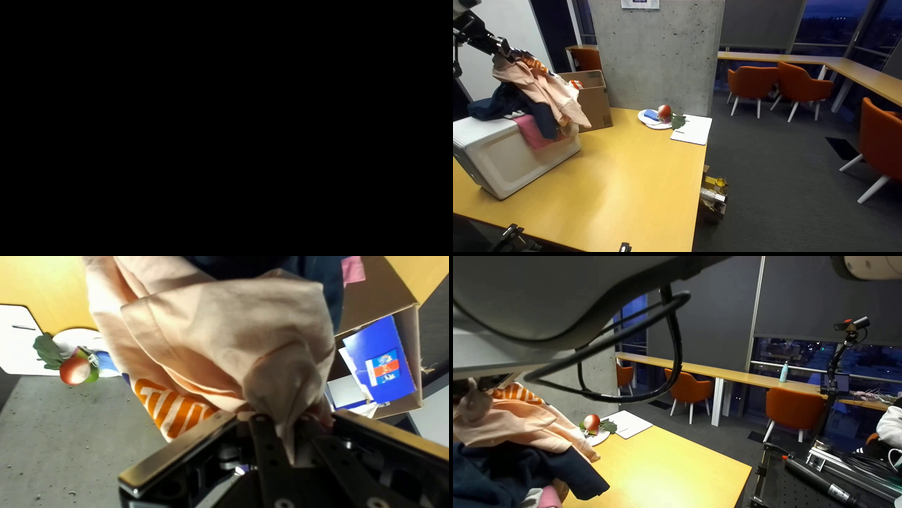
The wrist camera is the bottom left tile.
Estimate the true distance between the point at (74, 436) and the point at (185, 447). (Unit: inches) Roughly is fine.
32 in.

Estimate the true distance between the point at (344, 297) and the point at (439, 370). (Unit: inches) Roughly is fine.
85 in.

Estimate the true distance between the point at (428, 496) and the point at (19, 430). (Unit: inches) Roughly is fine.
39 in.

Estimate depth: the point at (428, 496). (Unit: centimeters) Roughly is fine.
10 cm.

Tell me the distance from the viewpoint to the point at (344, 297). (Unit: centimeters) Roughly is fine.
41 cm.

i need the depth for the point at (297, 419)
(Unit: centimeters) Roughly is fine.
14 cm.

